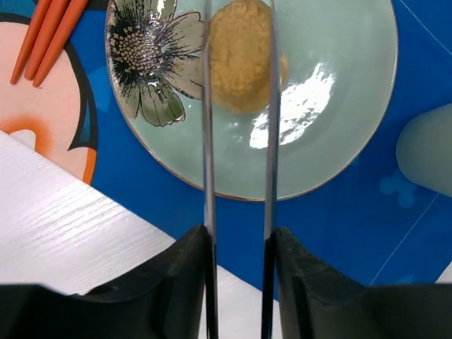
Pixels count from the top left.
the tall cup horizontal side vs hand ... Right.
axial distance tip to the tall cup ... 0.051 metres.
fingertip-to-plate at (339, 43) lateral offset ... 0.067 metres right.
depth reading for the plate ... 0.221 metres.
